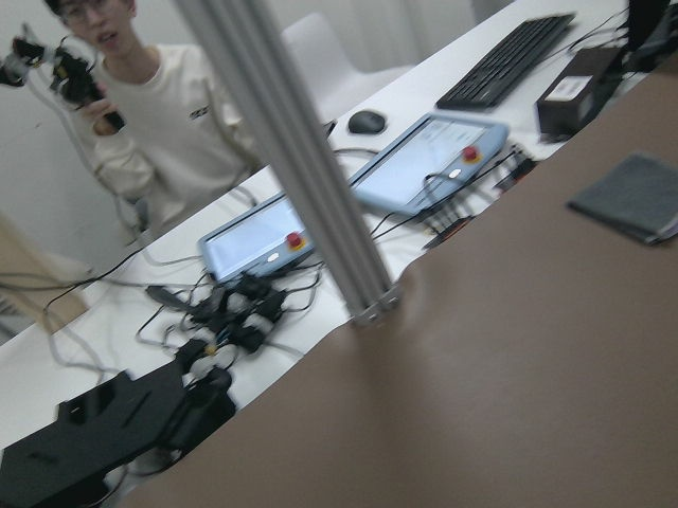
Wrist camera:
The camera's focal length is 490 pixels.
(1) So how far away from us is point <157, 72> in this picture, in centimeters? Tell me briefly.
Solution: The estimated depth of point <157, 72> from the camera is 120.8 cm.
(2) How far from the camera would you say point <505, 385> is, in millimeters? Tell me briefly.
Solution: Measured from the camera, point <505, 385> is 450 mm away.
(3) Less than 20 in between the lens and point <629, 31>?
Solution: No.
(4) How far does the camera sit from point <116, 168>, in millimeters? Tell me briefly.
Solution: In camera coordinates, point <116, 168> has a depth of 1175 mm.
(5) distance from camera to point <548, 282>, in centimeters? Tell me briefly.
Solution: Relative to the camera, point <548, 282> sits at a depth of 49.0 cm.
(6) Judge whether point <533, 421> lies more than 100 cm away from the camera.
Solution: No.
